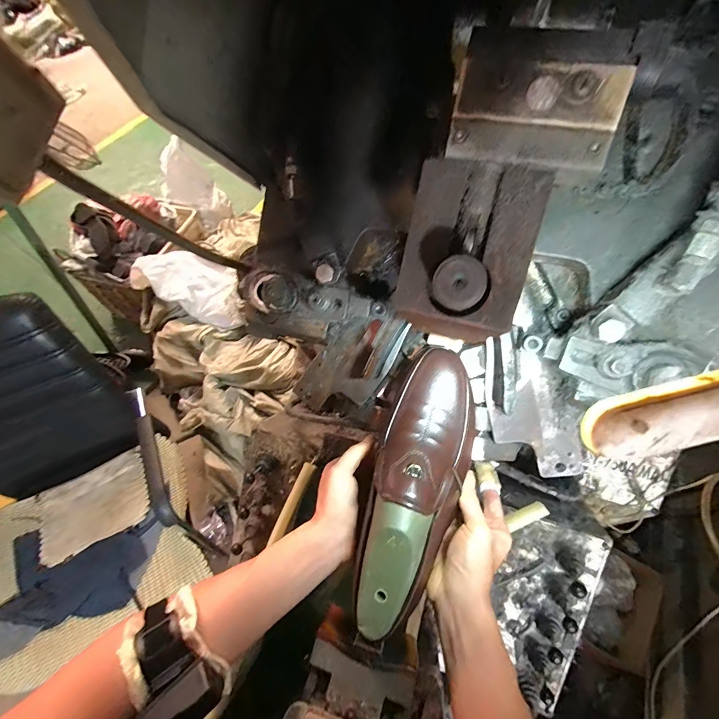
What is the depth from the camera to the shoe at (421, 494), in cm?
37.6
